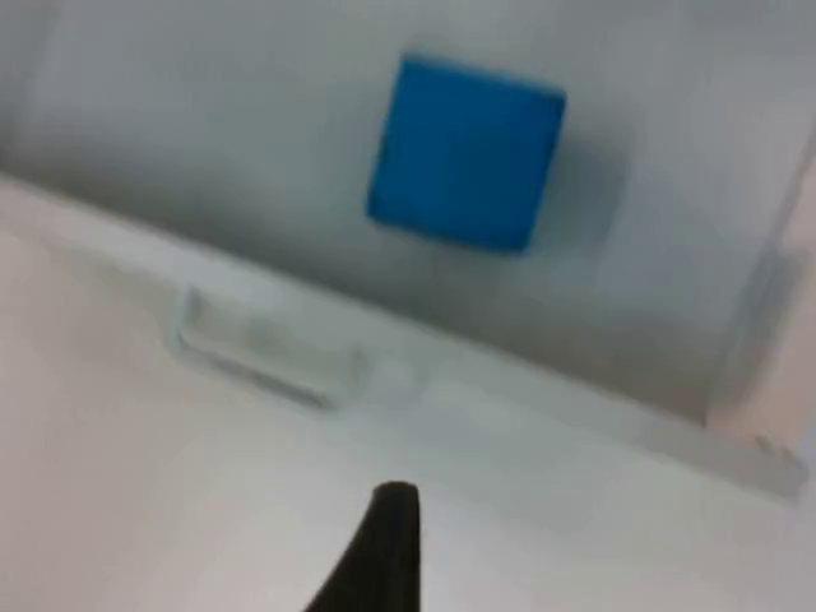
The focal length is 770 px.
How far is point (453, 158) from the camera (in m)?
0.226
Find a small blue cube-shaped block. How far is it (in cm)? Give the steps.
Location: (472, 134)
Opposite edges: (446, 237), (485, 74)
Span in the image = √((485 - 446)² + (237 - 74)²) = 168 px
Actual span ≈ 4.8 cm
Distance from the camera = focal length · actual span / span in the image = 770 · 4.8 / 168 = 22.0 cm
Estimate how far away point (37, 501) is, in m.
0.278
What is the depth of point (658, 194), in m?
0.293
